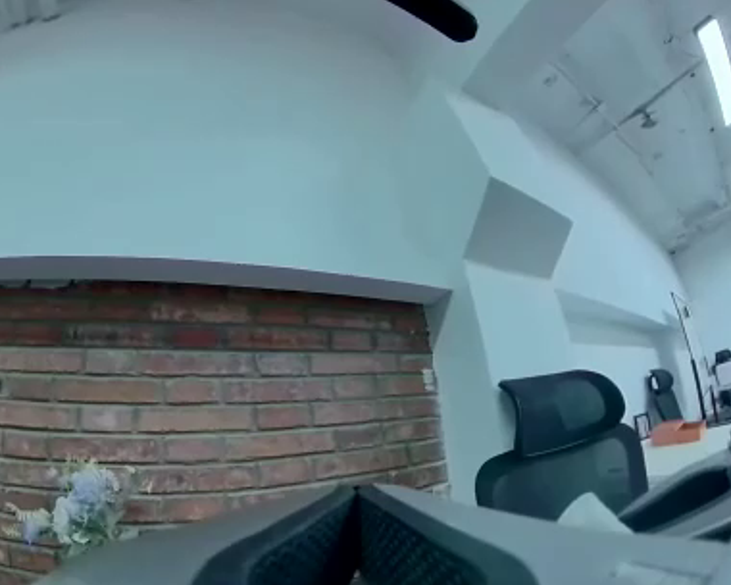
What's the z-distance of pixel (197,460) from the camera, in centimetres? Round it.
around 43 centimetres
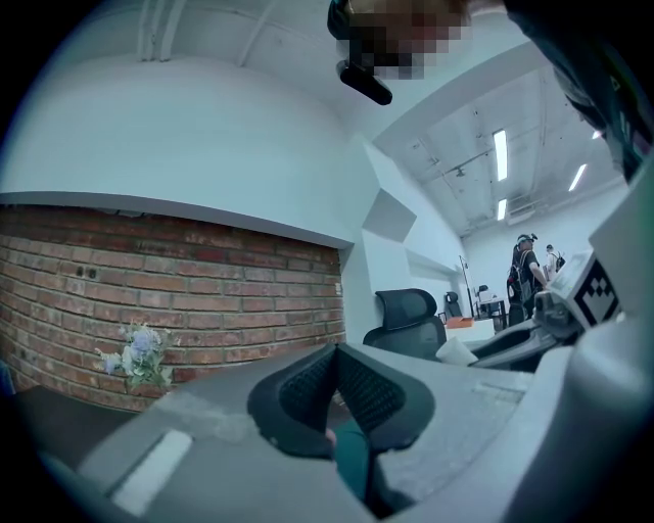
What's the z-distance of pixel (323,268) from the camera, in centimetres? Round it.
around 74 centimetres
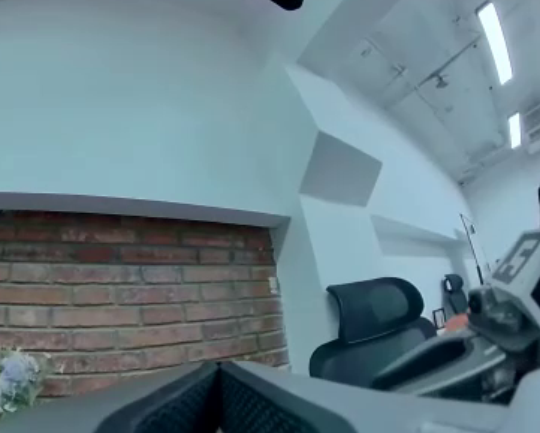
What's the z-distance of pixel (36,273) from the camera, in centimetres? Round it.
around 35 centimetres
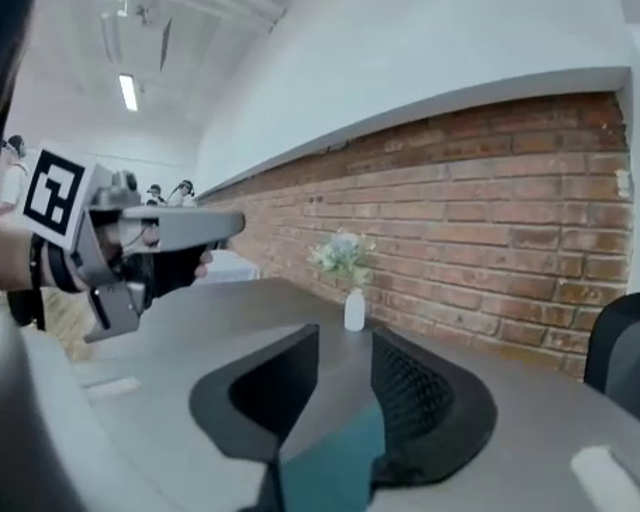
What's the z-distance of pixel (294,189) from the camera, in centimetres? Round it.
around 110 centimetres
